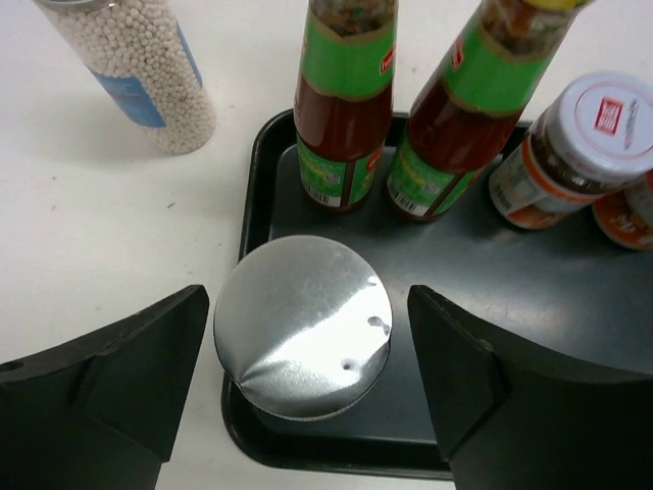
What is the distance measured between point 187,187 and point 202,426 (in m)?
0.169

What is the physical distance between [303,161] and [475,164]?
9.7 cm

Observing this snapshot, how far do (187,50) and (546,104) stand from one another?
0.277 meters

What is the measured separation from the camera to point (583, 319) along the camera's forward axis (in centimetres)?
27.4

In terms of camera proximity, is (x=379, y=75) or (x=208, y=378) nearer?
(x=379, y=75)

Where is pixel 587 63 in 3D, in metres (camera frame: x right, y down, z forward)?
(0.225, -0.157, 0.331)

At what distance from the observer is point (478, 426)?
0.087m

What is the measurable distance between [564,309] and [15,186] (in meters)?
0.414

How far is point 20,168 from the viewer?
0.304 meters

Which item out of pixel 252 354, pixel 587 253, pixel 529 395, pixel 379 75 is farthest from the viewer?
pixel 587 253

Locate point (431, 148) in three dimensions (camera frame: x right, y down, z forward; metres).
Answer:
(0.057, -0.052, 0.203)

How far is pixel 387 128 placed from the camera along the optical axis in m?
0.207

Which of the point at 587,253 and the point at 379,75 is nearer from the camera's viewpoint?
the point at 379,75

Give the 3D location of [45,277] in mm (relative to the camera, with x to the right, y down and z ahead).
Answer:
(-196, 19, 281)

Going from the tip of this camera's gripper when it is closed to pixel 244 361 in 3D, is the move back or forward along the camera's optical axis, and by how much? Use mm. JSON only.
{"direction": "back", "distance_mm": 27}

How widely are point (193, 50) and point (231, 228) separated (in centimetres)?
16.3

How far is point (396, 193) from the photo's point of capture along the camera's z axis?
268mm

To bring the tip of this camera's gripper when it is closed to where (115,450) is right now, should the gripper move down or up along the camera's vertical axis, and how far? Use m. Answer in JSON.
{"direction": "down", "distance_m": 0.028}

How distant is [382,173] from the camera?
303mm

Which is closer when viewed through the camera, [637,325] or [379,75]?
[379,75]

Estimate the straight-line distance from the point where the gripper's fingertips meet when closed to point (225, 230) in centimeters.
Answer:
15.8

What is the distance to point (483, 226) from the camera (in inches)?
11.48

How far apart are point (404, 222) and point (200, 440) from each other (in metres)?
0.203

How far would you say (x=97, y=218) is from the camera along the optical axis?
293 millimetres

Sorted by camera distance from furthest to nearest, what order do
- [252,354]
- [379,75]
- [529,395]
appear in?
1. [379,75]
2. [252,354]
3. [529,395]

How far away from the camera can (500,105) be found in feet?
0.541

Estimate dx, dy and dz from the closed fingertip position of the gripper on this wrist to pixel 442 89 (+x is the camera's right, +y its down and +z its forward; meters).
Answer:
(0.060, -0.089, 0.028)
